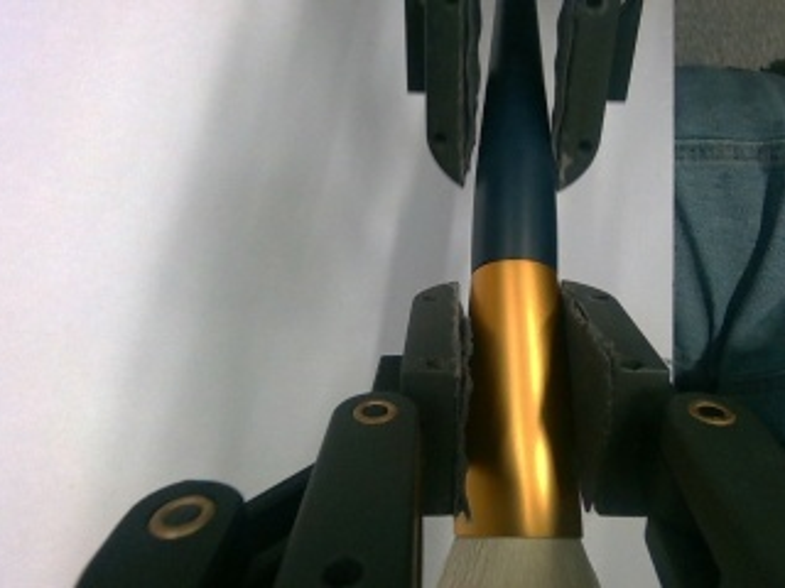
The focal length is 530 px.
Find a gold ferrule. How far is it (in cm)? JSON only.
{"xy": [523, 496], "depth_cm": 7.5}
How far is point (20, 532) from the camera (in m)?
0.156
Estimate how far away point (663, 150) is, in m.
0.184
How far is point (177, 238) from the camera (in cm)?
17.7
